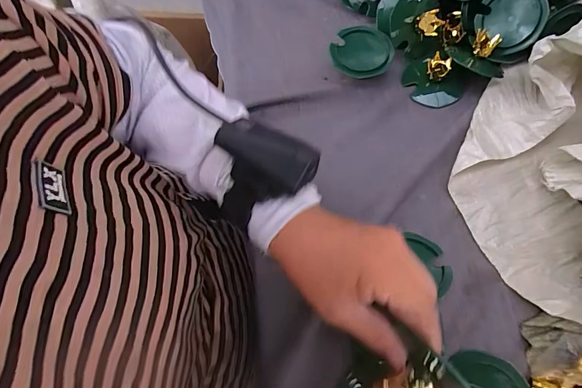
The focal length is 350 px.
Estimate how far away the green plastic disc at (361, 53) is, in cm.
42.4
